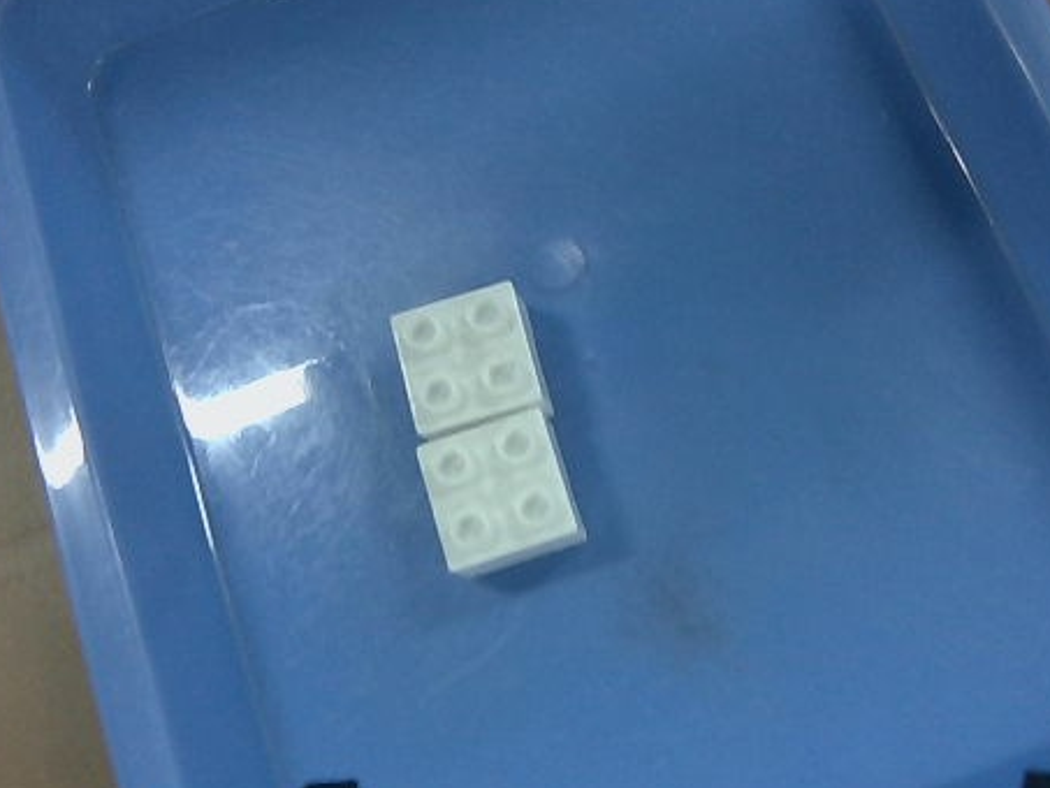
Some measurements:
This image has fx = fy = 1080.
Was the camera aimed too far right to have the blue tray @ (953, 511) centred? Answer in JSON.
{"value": "no"}

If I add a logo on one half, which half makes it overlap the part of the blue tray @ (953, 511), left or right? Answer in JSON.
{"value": "right"}

